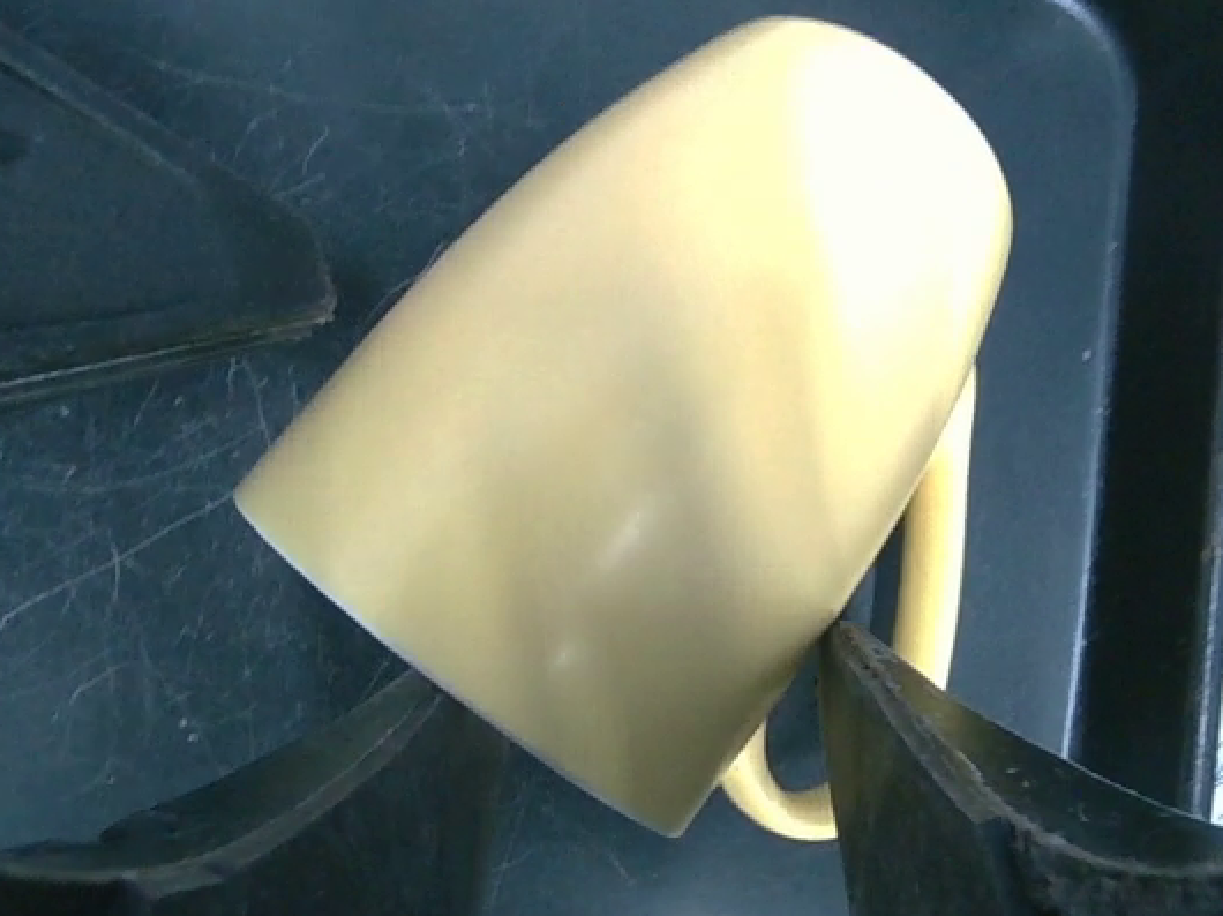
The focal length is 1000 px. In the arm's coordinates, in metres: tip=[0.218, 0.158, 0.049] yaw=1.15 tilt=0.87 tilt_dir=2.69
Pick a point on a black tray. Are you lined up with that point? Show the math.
Black tray: at (1, 637)
Going straight down, the gripper lands at: (661, 646)
Gap right in the image: about -0.125 m
Gap up in the image: about -0.004 m
Image right, in the arm's axes = (cos(yaw), sin(yaw)) = (cos(1.15), sin(1.15)) = (0.408, 0.913)
Image up, in the arm's axes = (-sin(yaw), cos(yaw)) = (-0.913, 0.408)
Move = gap right * image right + gap up * image up = -0.125 * (0.408, 0.913) + (-0.004) * (-0.913, 0.408) = (-0.047, -0.116) m
Target = tip + move = (0.218, 0.158) + (-0.047, -0.116) = (0.171, 0.042) m
Distance to move = sqrt((-0.047)^2 + (-0.116)^2) = 0.125 m
Lined up (within 0.02 m)? 0.125 >= 0.02, so no
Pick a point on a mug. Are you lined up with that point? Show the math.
Mug: at (587, 483)
Going straight down, the gripper lands at: (661, 646)
Gap right in the image: about -0.009 m
Gap up in the image: about 0.023 m
Image right, in the arm's axes = (cos(yaw), sin(yaw)) = (cos(1.15), sin(1.15)) = (0.408, 0.913)
Image up, in the arm's axes = (-sin(yaw), cos(yaw)) = (-0.913, 0.408)
Move = gap right * image right + gap up * image up = -0.009 * (0.408, 0.913) + 0.023 * (-0.913, 0.408) = (-0.025, 0.001) m
Target = tip + move = (0.218, 0.158) + (-0.025, 0.001) = (0.193, 0.159) m
Distance to move = sqrt((-0.025)^2 + 0.001^2) = 0.025 m
Lined up (within 0.02 m)? 0.025 >= 0.02, so no
